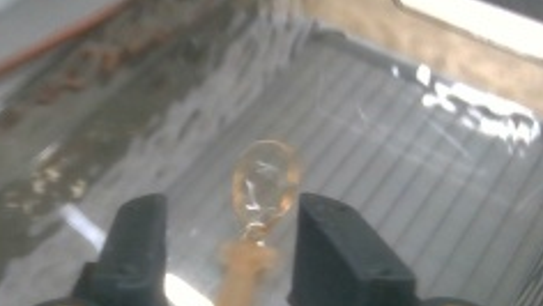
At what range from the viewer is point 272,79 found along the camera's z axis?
0.28m

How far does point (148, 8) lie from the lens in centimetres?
21.0

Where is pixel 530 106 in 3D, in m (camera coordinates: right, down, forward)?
(0.126, -0.022, 0.275)

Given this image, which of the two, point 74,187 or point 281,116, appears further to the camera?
point 281,116

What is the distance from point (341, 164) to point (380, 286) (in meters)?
0.18

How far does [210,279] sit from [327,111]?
11.1 cm

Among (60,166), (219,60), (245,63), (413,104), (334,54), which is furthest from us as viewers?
(334,54)

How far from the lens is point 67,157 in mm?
166

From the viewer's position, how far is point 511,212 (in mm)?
241

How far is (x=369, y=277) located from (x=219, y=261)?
14.8cm

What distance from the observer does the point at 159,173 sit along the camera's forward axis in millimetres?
232

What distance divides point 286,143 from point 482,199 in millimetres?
92

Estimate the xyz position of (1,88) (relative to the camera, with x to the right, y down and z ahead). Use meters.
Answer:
(-0.155, -0.038, 0.272)

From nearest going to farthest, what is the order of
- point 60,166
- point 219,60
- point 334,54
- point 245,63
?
1. point 60,166
2. point 219,60
3. point 245,63
4. point 334,54

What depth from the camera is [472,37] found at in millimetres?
268

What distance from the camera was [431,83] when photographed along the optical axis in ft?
0.94

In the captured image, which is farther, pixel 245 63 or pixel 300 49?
pixel 300 49

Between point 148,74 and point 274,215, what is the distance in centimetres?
8.5

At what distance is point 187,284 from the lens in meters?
0.21

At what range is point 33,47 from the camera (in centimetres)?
28.4

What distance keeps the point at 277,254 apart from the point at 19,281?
10.8 centimetres

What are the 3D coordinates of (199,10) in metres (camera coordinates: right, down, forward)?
(-0.034, -0.065, 0.233)

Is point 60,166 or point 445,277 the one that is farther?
point 445,277
